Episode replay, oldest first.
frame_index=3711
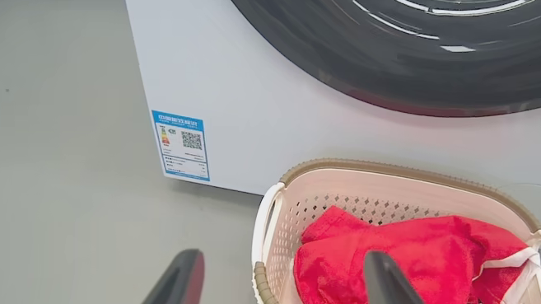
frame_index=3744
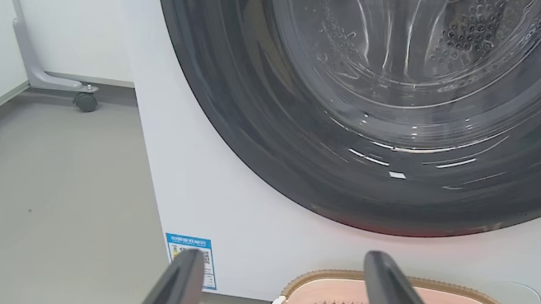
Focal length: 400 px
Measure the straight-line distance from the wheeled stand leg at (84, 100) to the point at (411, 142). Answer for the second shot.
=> Roughly 41.0 inches
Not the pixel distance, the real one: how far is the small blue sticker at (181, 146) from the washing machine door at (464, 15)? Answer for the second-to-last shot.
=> Roughly 13.8 inches
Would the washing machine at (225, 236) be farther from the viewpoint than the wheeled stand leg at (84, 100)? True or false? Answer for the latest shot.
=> False
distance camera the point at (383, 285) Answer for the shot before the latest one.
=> Roughly 3.3 inches
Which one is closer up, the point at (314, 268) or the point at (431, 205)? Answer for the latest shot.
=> The point at (431, 205)
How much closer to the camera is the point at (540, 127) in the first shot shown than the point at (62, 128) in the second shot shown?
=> 29.7 inches
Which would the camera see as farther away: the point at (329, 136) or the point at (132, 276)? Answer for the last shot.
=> The point at (132, 276)
